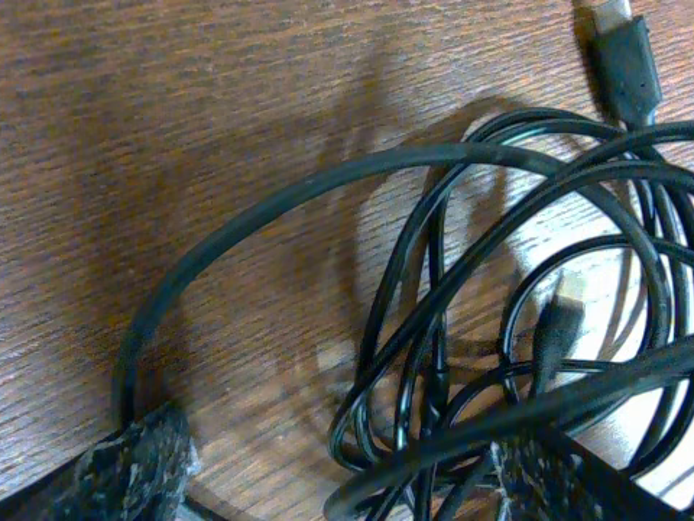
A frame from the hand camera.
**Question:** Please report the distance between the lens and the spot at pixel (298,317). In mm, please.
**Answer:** Approximately 105 mm.

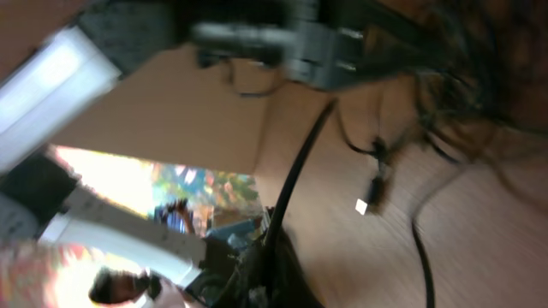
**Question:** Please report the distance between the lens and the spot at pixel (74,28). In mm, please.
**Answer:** Approximately 224 mm.

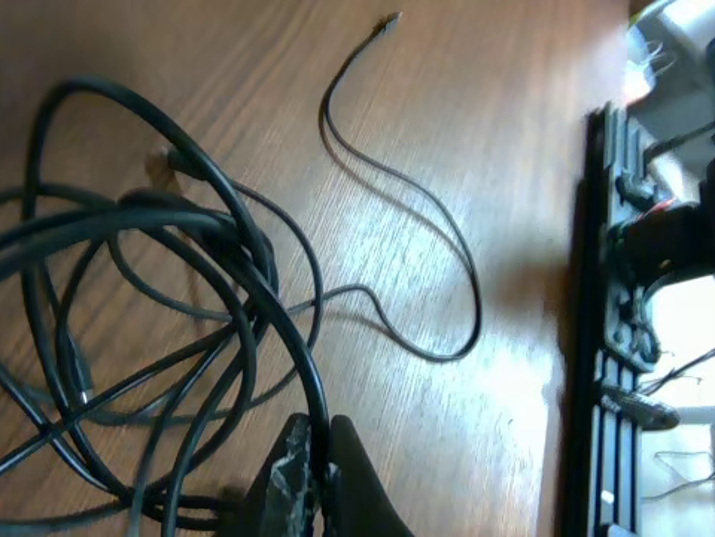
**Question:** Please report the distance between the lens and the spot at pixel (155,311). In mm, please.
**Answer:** Approximately 237 mm.

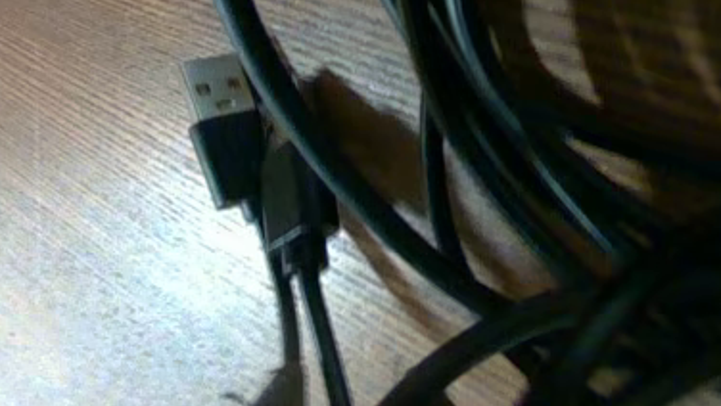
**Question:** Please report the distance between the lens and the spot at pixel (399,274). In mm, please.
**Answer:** Approximately 113 mm.

